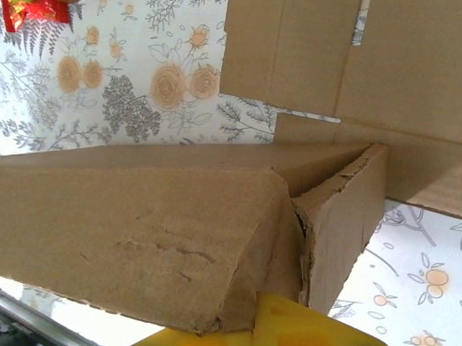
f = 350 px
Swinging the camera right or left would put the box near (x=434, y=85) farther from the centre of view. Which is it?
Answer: Left
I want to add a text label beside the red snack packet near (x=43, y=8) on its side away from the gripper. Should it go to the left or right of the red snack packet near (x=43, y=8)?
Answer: Left
